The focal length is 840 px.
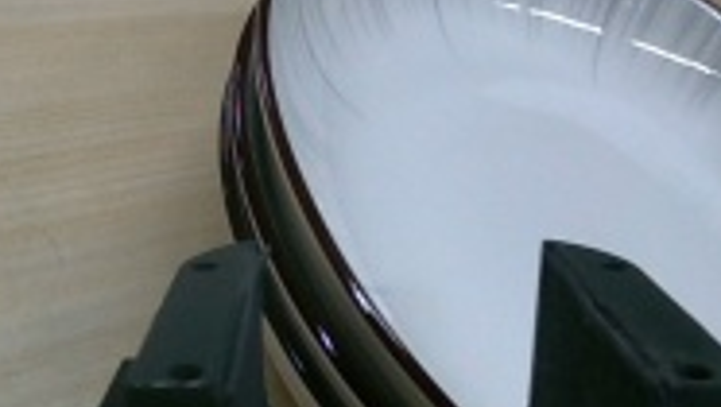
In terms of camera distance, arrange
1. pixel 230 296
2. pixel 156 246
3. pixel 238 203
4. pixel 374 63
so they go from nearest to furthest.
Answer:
pixel 230 296 → pixel 238 203 → pixel 156 246 → pixel 374 63

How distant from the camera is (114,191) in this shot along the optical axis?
16.9 centimetres

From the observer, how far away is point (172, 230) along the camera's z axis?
16.8 centimetres

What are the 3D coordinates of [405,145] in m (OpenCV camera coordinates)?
(0.009, -0.012, 0.184)

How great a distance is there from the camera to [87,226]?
16.1cm

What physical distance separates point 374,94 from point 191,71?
1.88 inches

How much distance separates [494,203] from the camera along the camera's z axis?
0.19 meters

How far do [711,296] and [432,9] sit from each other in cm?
9.8

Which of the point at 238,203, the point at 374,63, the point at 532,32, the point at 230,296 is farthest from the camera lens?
the point at 532,32

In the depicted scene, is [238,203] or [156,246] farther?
[156,246]

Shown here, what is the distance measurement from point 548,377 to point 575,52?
15.5cm

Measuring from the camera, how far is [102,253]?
158 mm

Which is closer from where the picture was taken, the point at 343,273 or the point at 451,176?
the point at 343,273

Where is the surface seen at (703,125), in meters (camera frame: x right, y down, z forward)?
(0.094, -0.021, 0.235)

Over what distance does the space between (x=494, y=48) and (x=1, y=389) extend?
0.14 meters

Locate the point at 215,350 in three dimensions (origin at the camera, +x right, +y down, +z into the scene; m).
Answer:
(-0.013, 0.013, 0.074)

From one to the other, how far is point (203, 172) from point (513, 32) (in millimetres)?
90

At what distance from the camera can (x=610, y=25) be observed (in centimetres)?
23.2

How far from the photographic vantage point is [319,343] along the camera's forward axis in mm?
102

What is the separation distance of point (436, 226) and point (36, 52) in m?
0.10

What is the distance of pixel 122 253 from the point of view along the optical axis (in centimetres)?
15.9

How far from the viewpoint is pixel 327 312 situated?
0.10 m

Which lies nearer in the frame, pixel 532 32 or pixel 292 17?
pixel 292 17
